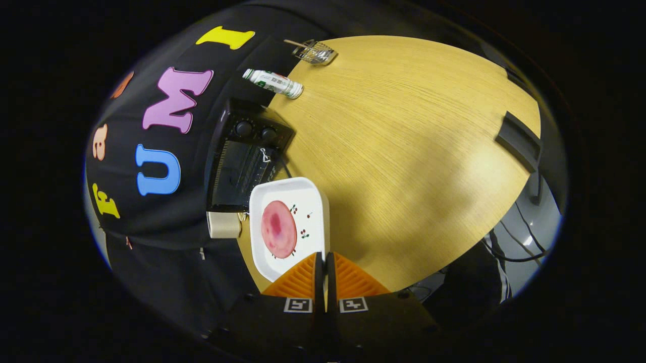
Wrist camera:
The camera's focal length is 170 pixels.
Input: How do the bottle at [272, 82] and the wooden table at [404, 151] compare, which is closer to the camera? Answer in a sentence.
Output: The nearer to the camera, of the bottle at [272, 82] and the wooden table at [404, 151], is the wooden table.
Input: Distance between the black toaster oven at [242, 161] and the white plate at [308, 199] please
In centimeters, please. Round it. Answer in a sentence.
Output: The estimated distance from the white plate at [308, 199] to the black toaster oven at [242, 161] is 29 centimeters.
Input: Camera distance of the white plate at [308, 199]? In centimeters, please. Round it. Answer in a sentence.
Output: The picture puts the white plate at [308, 199] at a depth of 18 centimeters.
